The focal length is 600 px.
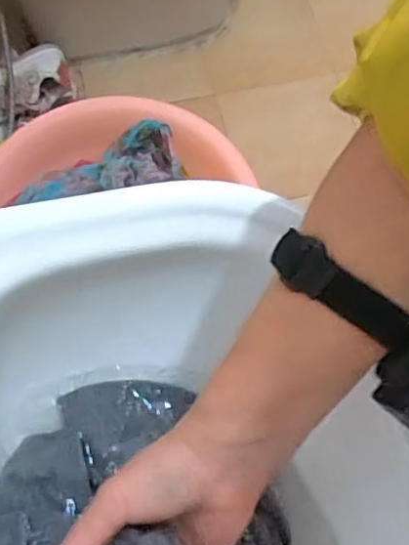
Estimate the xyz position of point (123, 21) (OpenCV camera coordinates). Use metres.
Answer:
(-0.180, -0.554, 1.308)

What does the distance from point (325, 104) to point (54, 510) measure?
3.980ft

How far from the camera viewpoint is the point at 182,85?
149.4 centimetres

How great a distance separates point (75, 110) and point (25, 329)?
461mm

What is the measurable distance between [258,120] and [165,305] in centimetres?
105.1

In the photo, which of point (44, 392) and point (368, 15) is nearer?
point (44, 392)

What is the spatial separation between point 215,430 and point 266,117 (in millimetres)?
1202

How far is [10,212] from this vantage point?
0.395m

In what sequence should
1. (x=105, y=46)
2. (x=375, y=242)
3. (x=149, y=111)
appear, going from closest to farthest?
(x=375, y=242) → (x=149, y=111) → (x=105, y=46)

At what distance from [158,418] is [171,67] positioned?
1199 mm

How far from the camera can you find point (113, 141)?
865 mm

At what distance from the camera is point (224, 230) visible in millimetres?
425

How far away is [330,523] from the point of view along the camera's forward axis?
0.440 m

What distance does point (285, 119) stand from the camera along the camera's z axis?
142.8cm

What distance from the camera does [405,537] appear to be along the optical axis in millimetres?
418

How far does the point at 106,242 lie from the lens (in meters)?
0.409

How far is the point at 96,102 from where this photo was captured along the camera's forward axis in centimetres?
80.1

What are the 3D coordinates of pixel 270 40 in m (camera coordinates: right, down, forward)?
(0.163, -0.576, 1.488)

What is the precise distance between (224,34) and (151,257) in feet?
3.945

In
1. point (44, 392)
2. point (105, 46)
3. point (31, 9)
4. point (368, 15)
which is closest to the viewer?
point (44, 392)

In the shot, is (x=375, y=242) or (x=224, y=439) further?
(x=224, y=439)

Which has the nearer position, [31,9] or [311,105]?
[31,9]

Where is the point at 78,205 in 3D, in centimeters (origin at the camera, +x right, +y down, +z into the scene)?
(-8.6, -4.6, 40.7)
